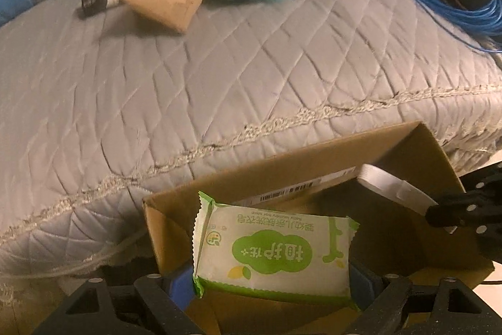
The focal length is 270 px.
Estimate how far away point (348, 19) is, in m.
0.302
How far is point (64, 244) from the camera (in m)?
0.212
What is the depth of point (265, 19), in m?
0.282
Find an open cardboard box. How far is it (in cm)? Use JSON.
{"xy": [348, 154], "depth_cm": 22.9}
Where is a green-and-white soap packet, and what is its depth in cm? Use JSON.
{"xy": [272, 248], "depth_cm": 13.5}
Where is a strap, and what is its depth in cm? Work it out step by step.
Location: (384, 183)
Opposite edges: (391, 200), (402, 179)
Apparent size = √((402 - 391)² + (200 - 179)²) = 24 px
True size ≈ 1.9 cm
Depth = focal length · true size / apparent size = 270 · 1.9 / 24 = 21.4 cm
